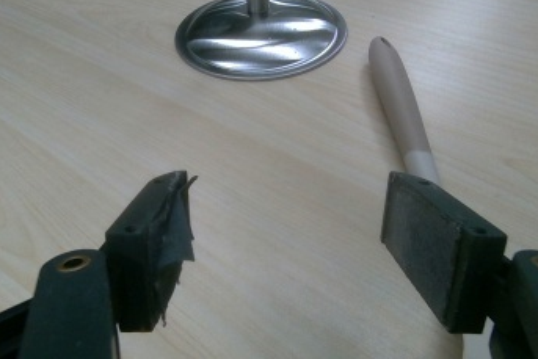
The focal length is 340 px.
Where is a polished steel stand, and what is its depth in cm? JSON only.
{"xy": [261, 35], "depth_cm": 28.0}
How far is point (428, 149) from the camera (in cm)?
19.6
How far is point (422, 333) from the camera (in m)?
0.141
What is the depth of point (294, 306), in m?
0.151
